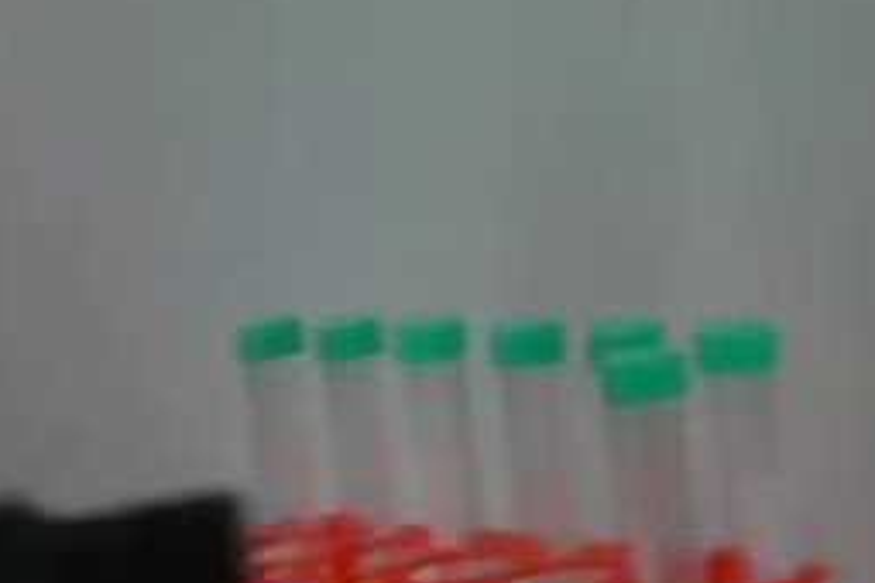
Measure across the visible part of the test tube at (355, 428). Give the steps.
True span ≈ 6.5 cm
Edge pixels: (347, 317), (363, 522)
Apparent span = √((363 - 347)² + (522 - 317)²) = 206 px
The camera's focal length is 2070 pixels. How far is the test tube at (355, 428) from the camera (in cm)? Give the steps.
Distance = focal length × true span / apparent span = 2070 × 6.5 / 206 = 65.3 cm
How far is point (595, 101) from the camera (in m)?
0.704
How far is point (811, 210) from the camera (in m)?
0.645
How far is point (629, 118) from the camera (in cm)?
69.4
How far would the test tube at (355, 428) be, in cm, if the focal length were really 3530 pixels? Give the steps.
Distance = focal length × true span / apparent span = 3530 × 6.5 / 206 = 111.4 cm
